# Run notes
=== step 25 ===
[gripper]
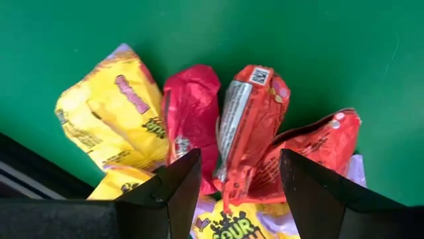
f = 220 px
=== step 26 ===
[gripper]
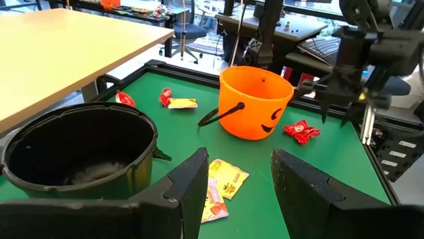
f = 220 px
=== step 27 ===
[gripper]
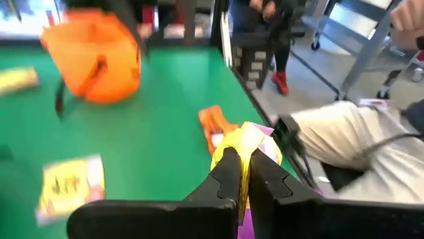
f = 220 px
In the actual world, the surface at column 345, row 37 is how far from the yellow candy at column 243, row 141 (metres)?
2.74 meters
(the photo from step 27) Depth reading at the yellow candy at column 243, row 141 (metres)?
0.10 meters
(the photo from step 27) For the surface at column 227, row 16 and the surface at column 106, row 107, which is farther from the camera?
the surface at column 227, row 16
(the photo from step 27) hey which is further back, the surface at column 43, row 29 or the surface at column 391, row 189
the surface at column 391, row 189
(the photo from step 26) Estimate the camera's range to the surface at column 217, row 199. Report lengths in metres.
0.38 meters
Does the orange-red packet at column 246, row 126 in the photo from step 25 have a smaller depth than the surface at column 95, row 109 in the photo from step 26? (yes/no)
yes
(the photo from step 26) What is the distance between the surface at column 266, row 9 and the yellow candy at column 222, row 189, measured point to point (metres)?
0.49 meters
